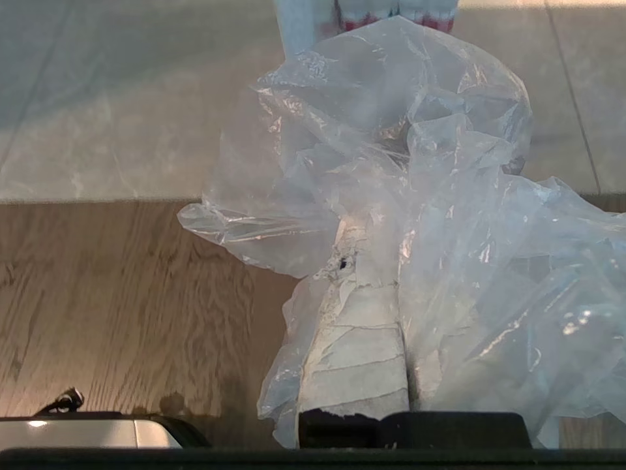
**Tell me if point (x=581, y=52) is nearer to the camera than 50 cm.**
no

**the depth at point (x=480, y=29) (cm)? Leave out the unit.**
99.3

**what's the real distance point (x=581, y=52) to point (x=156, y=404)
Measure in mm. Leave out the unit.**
1151

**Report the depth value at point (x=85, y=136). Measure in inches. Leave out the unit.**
37.5

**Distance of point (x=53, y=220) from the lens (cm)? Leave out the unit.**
86.6

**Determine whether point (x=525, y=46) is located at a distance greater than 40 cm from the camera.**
yes

